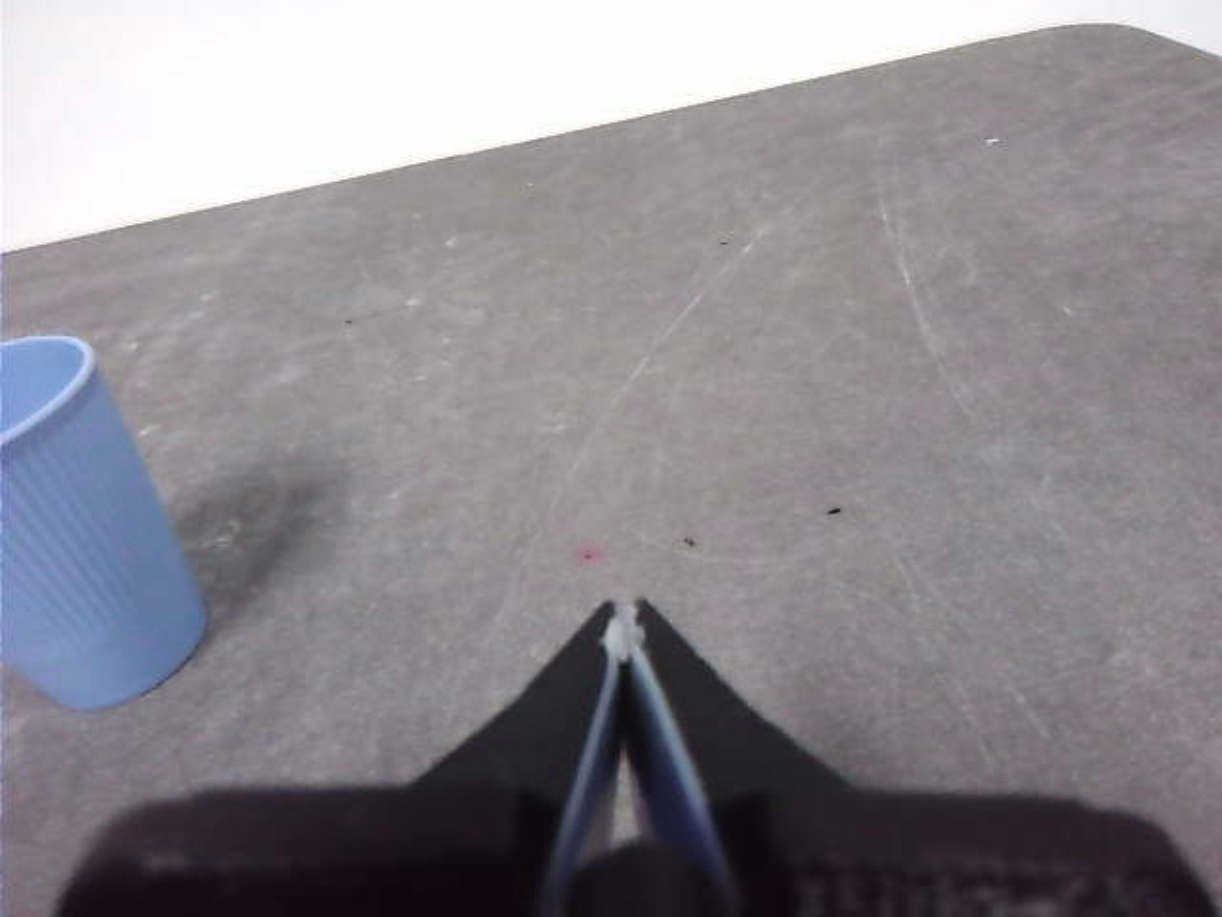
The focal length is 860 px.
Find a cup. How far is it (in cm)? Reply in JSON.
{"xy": [77, 526], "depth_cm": 25.4}
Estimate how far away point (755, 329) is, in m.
0.405
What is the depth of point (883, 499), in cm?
29.9
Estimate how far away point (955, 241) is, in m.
0.436
